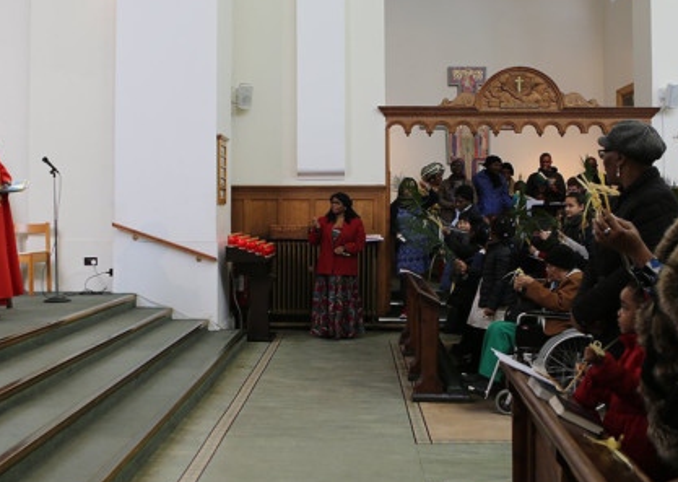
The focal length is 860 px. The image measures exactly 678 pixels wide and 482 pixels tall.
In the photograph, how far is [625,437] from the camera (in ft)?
8.20

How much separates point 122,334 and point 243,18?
5.36 m

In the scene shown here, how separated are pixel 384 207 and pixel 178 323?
344 cm

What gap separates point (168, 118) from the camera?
953cm

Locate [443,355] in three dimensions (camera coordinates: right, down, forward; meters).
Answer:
(0.91, 1.01, 7.61)

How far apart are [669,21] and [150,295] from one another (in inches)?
298

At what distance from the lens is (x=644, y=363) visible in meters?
2.17

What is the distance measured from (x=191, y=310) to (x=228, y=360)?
128 cm

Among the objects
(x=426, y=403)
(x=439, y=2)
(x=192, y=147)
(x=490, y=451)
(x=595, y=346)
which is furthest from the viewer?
(x=439, y=2)

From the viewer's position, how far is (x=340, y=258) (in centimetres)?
993

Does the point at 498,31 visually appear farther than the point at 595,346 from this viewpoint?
Yes

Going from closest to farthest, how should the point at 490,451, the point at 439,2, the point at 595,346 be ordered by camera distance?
1. the point at 595,346
2. the point at 490,451
3. the point at 439,2

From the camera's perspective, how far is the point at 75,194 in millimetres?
10473

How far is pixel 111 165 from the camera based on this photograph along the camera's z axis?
413 inches

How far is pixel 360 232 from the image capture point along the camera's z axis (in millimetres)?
9900

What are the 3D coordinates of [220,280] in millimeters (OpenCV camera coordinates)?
(-1338, 448, 9596)

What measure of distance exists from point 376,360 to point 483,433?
276 centimetres

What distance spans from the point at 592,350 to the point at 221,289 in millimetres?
6742

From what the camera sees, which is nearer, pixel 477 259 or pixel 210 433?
pixel 210 433

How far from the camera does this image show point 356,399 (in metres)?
7.01

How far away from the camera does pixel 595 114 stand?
1115 centimetres

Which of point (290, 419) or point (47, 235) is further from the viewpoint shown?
point (47, 235)

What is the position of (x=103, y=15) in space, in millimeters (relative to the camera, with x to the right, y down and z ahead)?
(-2945, -2814, 10486)
